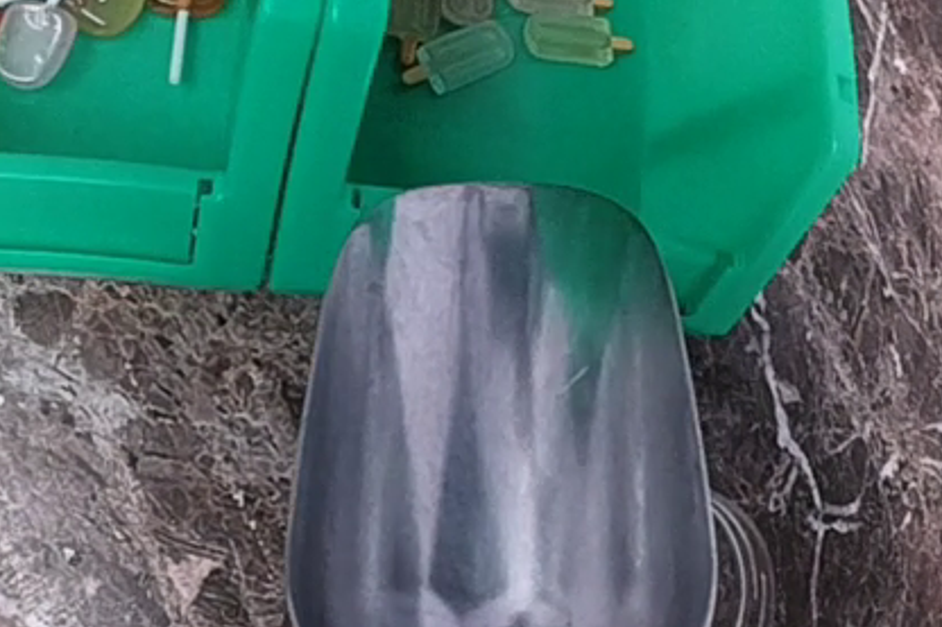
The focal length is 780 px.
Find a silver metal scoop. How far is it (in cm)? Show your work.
Location: (501, 542)
Opposite edges: (288, 569), (714, 569)
Apparent span = 714 - 288 = 426 px
Physical span ≈ 6.0 cm
Distance = focal length × physical span / apparent span = 780 × 6.0 / 426 = 11.0 cm
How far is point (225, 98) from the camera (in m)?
0.174
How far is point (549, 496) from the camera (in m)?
0.110
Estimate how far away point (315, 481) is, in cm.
10.8
